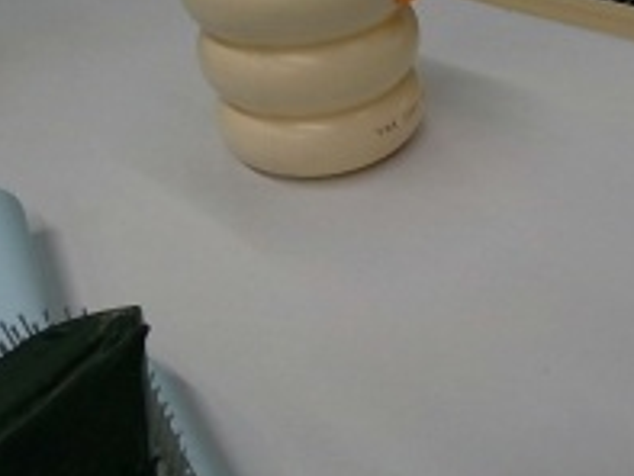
Find the distance between the spot at pixel column 561, row 246 and the camera.

The distance between the camera and the spot at pixel column 561, row 246 comes out to 273 mm.

So which is further, the spot at pixel column 197, row 117 or the spot at pixel column 78, row 326?

Between the spot at pixel column 78, row 326 and the spot at pixel column 197, row 117, the one that lies farther from the camera is the spot at pixel column 197, row 117.

Work out which of the spot at pixel column 362, row 265 and the spot at pixel column 239, row 136 is closer to the camera.

Between the spot at pixel column 362, row 265 and the spot at pixel column 239, row 136, the lens is nearest to the spot at pixel column 362, row 265.

What's the camera depth reading for the spot at pixel column 551, row 136?

The estimated depth of the spot at pixel column 551, row 136 from the camera is 335 mm.

